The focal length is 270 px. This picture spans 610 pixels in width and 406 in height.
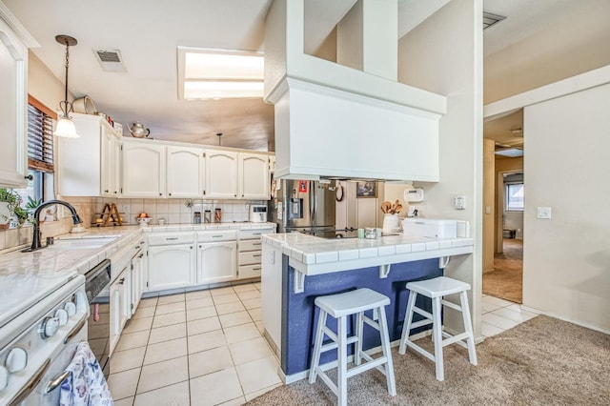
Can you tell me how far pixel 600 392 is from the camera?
1.70 meters

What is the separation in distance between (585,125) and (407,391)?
2.93 metres

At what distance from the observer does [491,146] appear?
15.3ft

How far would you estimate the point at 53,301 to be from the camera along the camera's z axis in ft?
3.21

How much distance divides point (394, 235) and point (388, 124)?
3.18 feet

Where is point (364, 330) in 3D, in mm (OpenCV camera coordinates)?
(465, 992, 2111)

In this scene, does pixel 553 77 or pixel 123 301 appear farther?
pixel 553 77

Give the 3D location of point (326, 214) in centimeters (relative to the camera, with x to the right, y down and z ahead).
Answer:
(31, 17, 397)

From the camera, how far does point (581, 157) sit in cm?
261

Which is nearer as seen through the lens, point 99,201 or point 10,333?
point 10,333

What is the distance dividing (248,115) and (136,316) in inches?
115

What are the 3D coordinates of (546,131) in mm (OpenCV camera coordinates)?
(2538, -746, 2844)

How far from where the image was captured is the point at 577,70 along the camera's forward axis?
9.98 feet

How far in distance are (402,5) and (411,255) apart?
2186 millimetres

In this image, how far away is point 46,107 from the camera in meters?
2.43

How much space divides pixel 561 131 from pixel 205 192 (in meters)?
4.33

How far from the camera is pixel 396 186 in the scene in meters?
3.47

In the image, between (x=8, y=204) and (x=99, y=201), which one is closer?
(x=8, y=204)

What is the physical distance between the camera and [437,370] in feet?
5.98

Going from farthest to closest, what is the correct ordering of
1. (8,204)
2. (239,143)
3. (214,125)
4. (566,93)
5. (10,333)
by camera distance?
(239,143), (214,125), (566,93), (8,204), (10,333)

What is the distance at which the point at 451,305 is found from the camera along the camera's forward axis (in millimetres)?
2084

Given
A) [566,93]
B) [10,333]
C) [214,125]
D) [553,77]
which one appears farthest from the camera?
[214,125]

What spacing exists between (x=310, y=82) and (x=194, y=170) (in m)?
2.70
